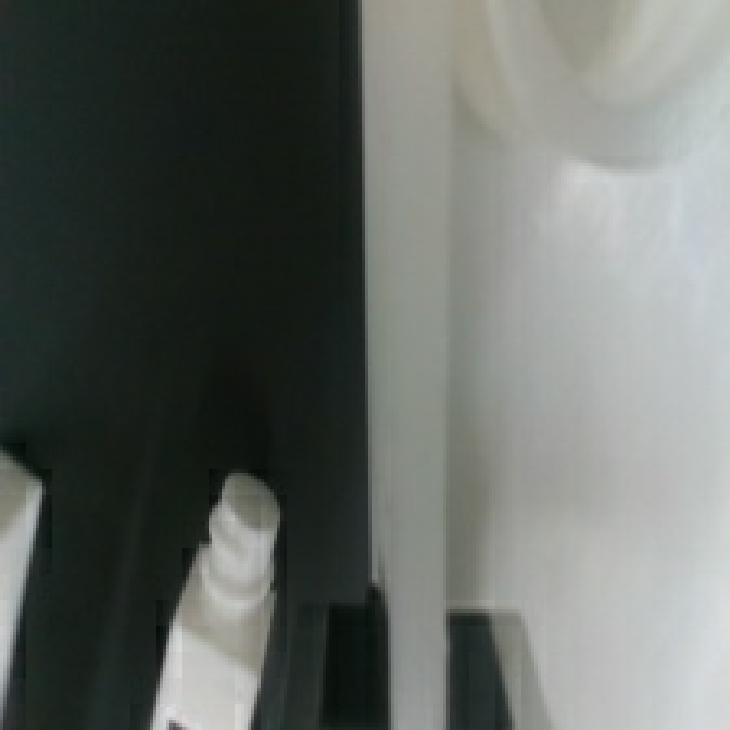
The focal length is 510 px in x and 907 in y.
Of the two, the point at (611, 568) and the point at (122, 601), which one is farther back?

point at (122, 601)

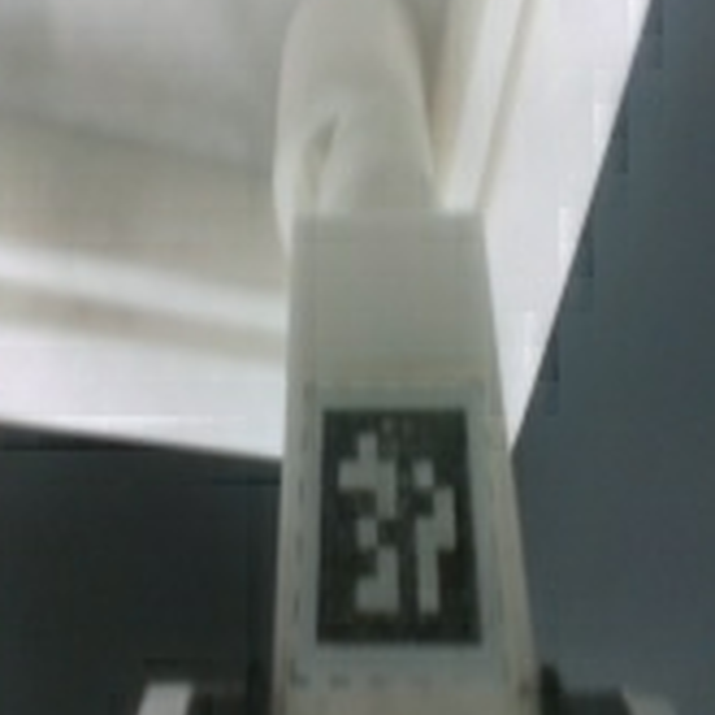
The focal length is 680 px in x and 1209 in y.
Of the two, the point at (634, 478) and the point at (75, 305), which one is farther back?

point at (634, 478)

